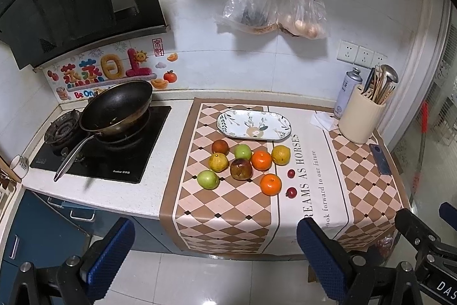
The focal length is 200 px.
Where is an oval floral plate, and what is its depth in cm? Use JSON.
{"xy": [233, 123], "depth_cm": 74.8}
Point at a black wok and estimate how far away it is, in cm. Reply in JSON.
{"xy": [112, 111], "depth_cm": 74.8}
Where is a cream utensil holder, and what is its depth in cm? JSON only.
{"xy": [360, 117], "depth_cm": 58.7}
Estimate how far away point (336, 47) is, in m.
0.59
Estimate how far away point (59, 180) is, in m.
0.62
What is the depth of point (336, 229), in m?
0.50
